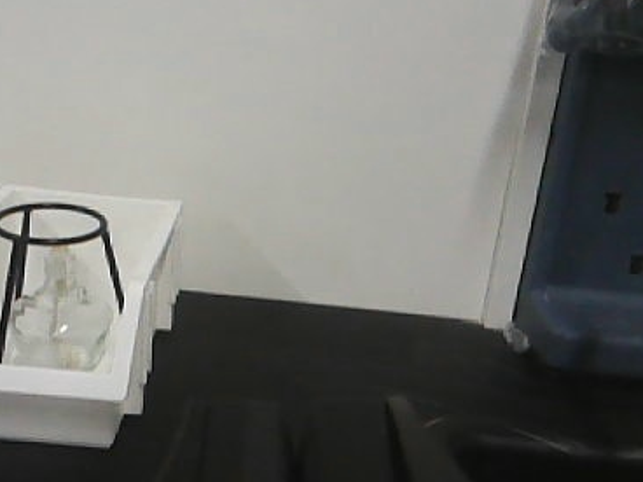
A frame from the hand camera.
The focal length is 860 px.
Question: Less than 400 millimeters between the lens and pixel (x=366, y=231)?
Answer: Nope

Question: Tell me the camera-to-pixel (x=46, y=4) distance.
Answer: Approximately 745 millimeters

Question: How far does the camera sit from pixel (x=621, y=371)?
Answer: Approximately 730 millimeters

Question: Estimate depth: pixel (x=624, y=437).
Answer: Approximately 673 millimeters

